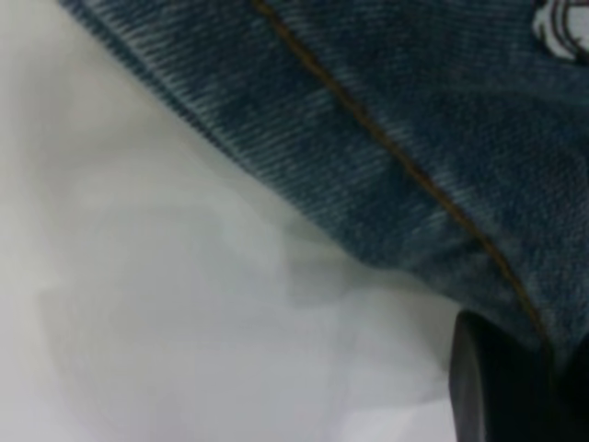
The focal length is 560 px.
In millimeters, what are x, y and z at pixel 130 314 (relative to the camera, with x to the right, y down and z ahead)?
(-37, 19, 123)

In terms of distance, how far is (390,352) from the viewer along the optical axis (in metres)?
0.136

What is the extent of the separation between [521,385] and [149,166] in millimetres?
79

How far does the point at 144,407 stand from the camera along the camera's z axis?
13.5cm

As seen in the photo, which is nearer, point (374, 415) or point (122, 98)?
point (122, 98)

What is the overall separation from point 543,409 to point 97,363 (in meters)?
0.092

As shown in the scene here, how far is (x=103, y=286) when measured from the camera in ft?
0.393

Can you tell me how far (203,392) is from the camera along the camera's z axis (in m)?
0.134

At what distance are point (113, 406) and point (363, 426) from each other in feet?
0.203

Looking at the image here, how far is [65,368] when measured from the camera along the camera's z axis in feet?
0.419

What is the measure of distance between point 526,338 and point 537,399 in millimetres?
21

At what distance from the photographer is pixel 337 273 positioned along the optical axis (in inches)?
4.93

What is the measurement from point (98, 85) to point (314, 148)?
0.135ft

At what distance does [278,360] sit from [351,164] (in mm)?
53

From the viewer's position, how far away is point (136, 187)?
113mm

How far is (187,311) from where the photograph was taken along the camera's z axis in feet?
0.408

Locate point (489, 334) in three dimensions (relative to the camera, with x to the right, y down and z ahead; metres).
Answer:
(0.038, 0.021, 0.114)

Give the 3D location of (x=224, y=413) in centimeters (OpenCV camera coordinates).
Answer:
(-1.9, 4.5, 13.8)

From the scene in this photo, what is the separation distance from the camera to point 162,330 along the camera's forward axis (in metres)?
0.126
